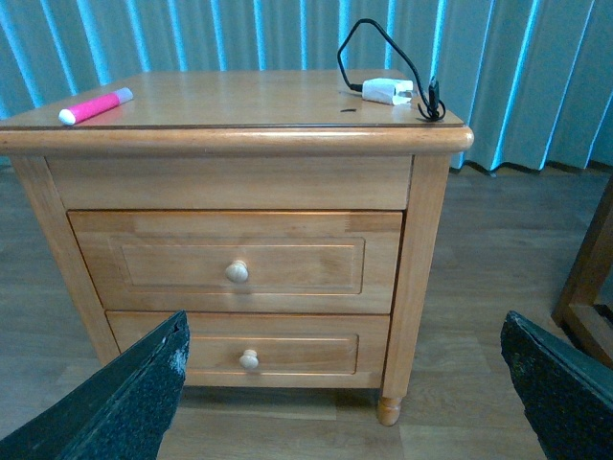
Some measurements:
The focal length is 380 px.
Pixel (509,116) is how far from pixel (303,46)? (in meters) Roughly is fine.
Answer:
0.78 m.
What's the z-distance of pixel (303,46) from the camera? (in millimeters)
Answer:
1246 mm.
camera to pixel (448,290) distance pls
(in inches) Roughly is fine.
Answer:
36 in.
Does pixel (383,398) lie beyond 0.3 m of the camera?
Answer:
Yes.
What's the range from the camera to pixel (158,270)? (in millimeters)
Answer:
462 mm.
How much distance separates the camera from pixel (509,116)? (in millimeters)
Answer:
1369 mm.
